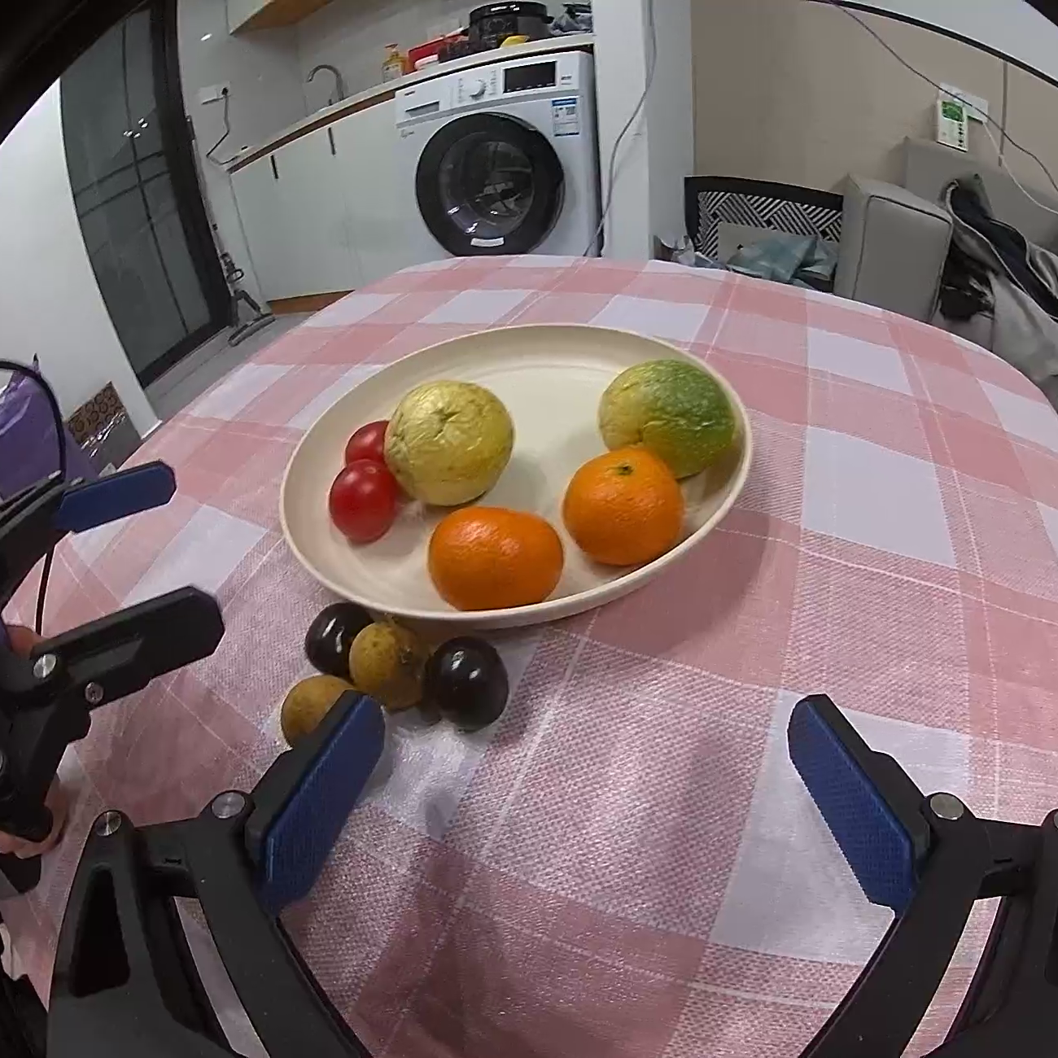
width of the orange near (487, 556) less than 4 centimeters?
Answer: yes
Is the washing machine near (509, 192) at a smaller or larger distance from the camera than the cream plate near (550, 376)? Say closer or farther.
Answer: farther
With respect to the camera, is the washing machine near (509, 192) moved farther or closer when it's brought to the green-and-yellow citrus fruit near (663, 405)?
Answer: closer
